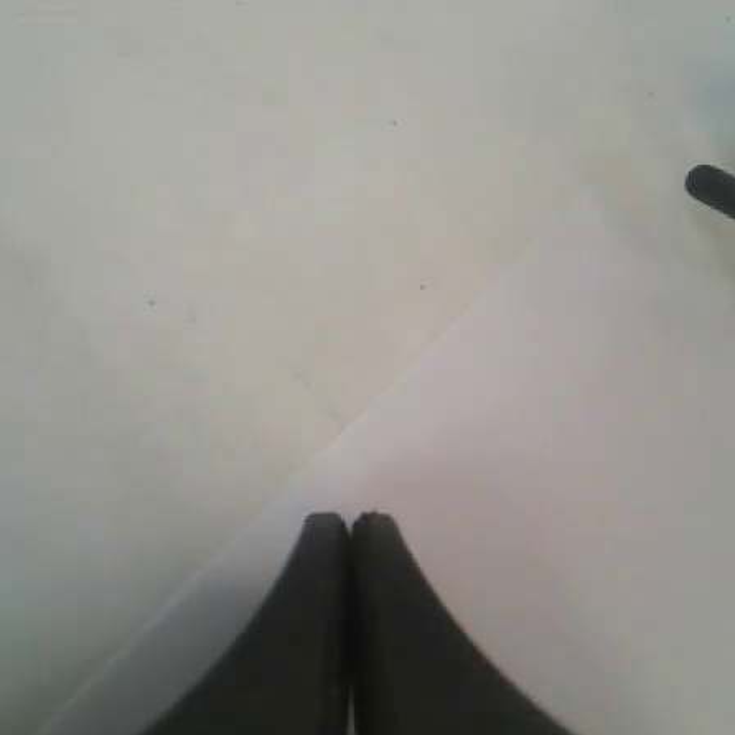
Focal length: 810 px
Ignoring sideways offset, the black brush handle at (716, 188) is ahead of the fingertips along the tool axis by 11.7 centimeters.
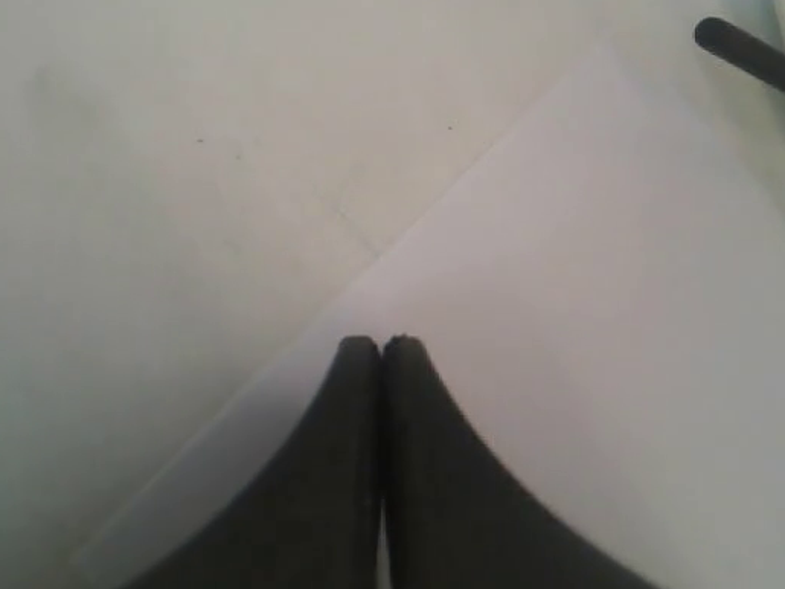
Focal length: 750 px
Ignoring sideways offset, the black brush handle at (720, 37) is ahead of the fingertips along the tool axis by 11.4 centimeters.
